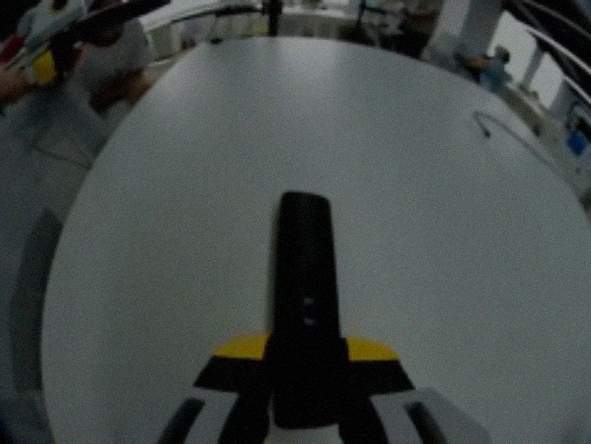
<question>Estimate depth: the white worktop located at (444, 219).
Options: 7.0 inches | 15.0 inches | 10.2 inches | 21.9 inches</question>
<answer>7.0 inches</answer>
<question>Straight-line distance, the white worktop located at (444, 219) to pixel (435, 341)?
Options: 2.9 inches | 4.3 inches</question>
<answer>4.3 inches</answer>
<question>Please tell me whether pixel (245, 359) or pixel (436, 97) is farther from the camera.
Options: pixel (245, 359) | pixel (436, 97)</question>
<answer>pixel (436, 97)</answer>
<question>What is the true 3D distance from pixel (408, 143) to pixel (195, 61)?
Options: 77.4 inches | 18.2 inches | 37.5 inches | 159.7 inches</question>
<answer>18.2 inches</answer>
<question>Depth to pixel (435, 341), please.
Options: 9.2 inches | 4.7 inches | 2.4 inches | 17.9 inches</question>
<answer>4.7 inches</answer>
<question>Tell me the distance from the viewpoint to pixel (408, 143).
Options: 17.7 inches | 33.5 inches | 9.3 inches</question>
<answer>9.3 inches</answer>
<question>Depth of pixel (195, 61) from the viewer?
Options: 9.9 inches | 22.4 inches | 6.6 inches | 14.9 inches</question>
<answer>14.9 inches</answer>
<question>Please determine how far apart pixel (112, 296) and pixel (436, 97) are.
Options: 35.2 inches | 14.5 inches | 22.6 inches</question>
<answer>22.6 inches</answer>
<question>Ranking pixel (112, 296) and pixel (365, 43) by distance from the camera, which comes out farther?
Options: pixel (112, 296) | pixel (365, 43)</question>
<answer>pixel (365, 43)</answer>
